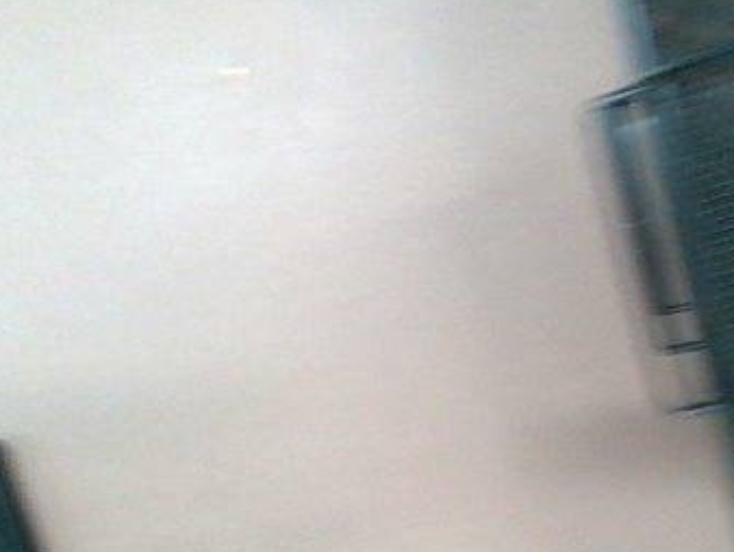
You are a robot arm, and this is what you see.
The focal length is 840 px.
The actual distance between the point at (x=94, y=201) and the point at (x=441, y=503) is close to 8 in.
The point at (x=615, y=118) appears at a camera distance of 8 in.
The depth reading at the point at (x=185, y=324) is 16 in.
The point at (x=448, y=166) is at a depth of 14 in.
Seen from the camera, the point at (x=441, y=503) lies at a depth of 15 in.
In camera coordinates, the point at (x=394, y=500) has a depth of 16 in.
